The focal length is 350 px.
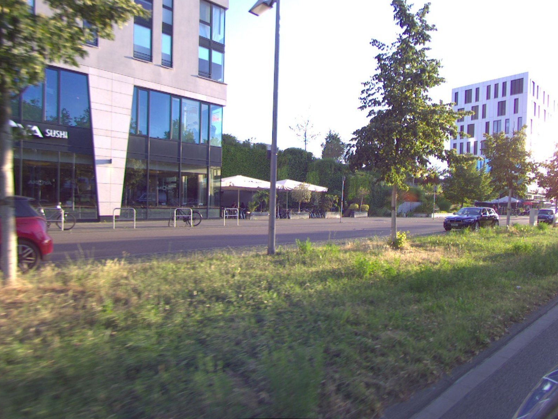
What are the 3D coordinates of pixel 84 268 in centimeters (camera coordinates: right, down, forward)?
(-345, 100, 613)

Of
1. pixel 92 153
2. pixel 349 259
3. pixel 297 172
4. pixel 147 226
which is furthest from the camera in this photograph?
pixel 297 172

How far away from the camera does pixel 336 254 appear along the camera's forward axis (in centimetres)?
815

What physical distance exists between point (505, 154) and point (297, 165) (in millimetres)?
23360

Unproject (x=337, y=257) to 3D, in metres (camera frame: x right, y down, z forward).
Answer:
(1.32, 1.04, 7.90)

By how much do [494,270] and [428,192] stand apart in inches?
1503

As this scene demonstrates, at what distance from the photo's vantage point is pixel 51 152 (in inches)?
636

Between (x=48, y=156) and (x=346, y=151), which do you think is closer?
(x=346, y=151)

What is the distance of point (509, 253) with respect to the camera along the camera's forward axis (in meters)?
9.37

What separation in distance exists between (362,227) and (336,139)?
33.5 meters

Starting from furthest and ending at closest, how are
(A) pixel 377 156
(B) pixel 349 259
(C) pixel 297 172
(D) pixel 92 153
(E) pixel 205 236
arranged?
(C) pixel 297 172 → (D) pixel 92 153 → (E) pixel 205 236 → (A) pixel 377 156 → (B) pixel 349 259

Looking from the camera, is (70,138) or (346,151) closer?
(346,151)

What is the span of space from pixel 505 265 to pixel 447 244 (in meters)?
3.29

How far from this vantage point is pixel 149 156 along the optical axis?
1868 centimetres

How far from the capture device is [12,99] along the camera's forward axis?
454cm

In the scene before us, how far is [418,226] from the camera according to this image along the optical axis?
2187 cm

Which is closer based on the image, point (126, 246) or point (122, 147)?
point (126, 246)

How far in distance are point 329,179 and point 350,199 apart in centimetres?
347

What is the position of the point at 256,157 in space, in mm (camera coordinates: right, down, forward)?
(-2503, -5391, 37586)

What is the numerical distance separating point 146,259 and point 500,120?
7623 cm

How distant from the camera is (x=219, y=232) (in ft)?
48.1

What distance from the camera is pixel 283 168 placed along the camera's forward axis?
38.0m

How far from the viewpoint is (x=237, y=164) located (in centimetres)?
3614
